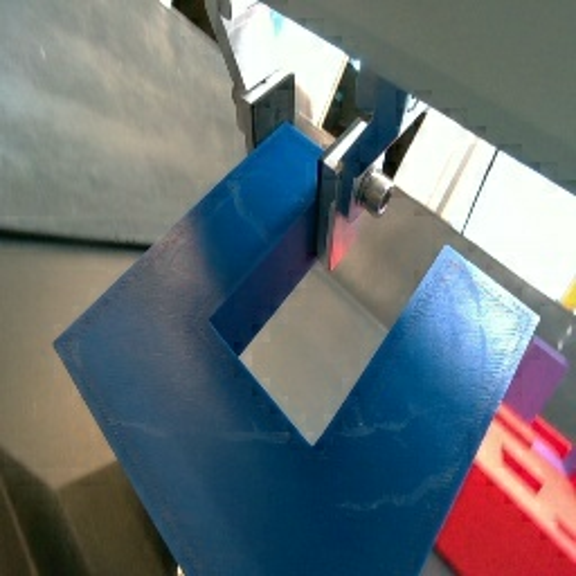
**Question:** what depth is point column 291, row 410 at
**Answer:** About 25.0 cm

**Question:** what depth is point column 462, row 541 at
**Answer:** About 21.2 cm

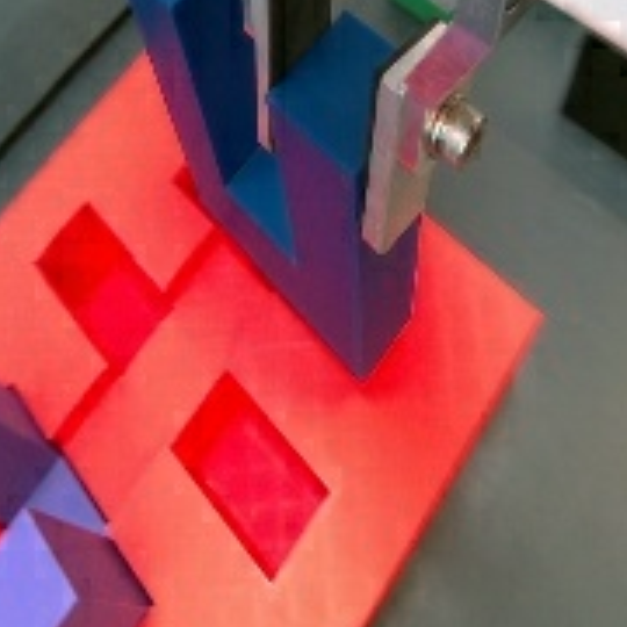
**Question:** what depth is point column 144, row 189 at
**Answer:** About 26.9 cm

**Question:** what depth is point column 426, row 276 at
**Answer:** About 23.7 cm

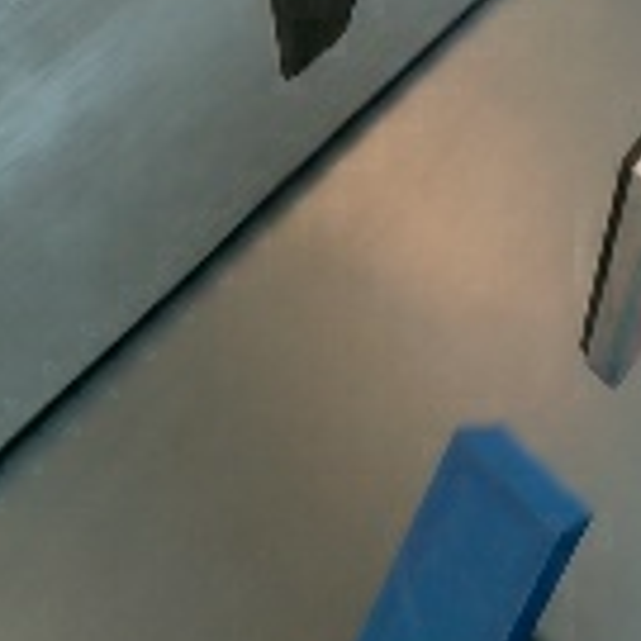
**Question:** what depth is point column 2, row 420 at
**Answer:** About 29.0 cm

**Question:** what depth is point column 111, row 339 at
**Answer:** About 30.7 cm

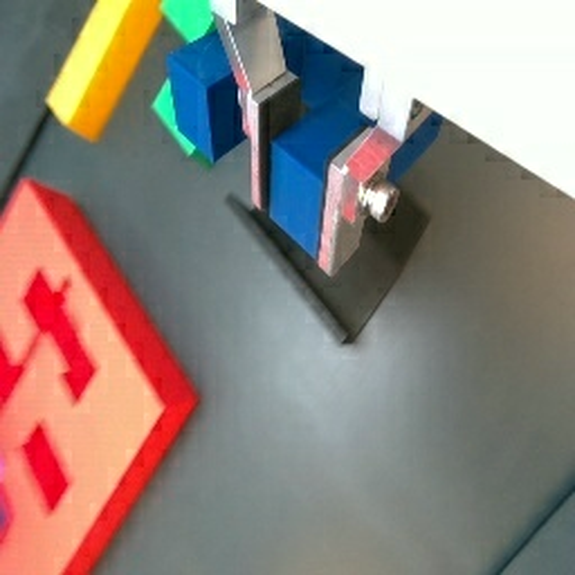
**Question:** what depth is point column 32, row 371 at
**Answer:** About 32.8 cm

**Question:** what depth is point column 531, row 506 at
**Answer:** About 22.9 cm

